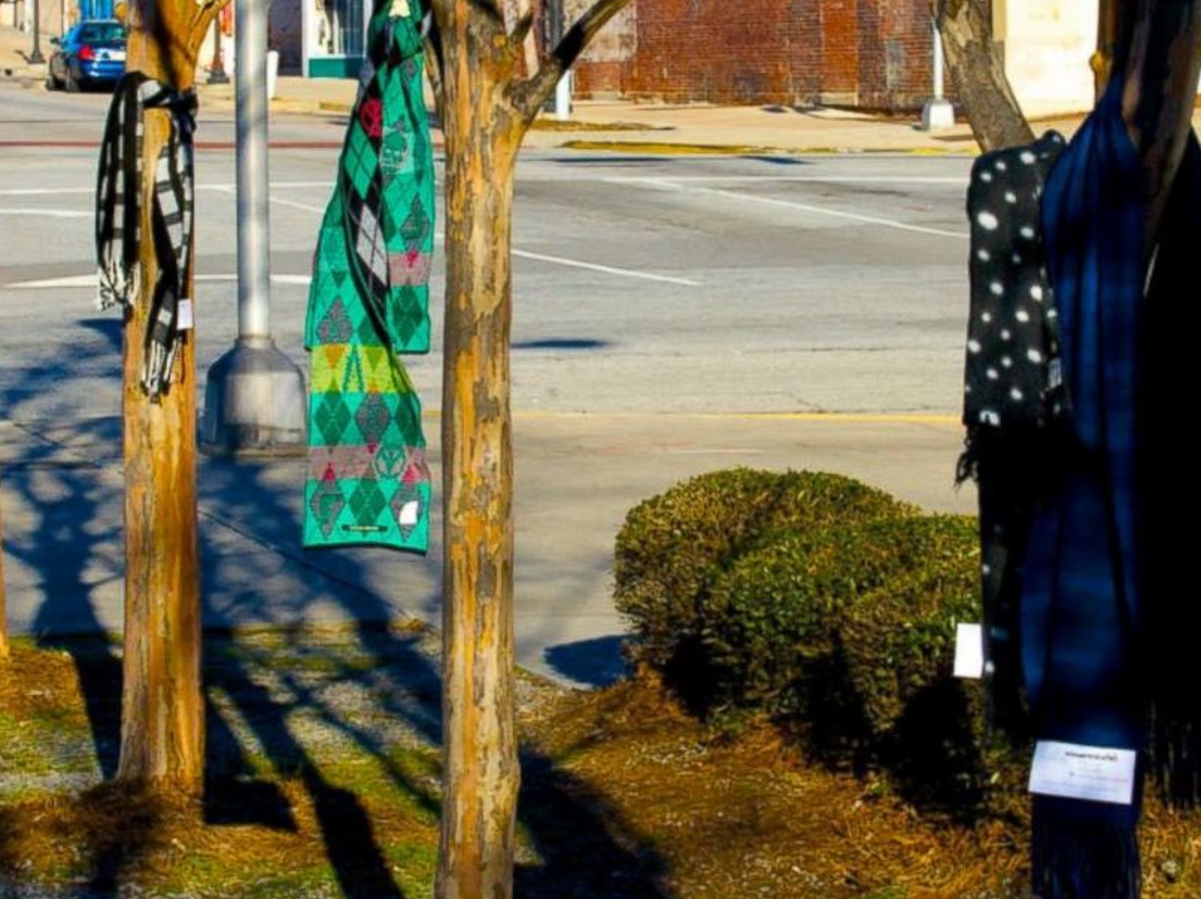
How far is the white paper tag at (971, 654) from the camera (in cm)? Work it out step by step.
Edges: (972, 622), (968, 679)
Physical span: about 9.0 cm
Span in pixels = sqrt((972 - 968)^2 + (679 - 622)^2) = 57 px
Focal length: about 4010 px
Distance = focal length * physical span / span in pixels = 4010 * 9.0 / 57 = 633.2 cm
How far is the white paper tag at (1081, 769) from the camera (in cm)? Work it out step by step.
Edges: (1029, 767), (1135, 779)
Physical span: about 15.7 cm
Span in pixels = sqrt((1135 - 1029)^2 + (779 - 767)^2) = 107 px
Distance = focal length * physical span / span in pixels = 4010 * 15.7 / 107 = 588.4 cm
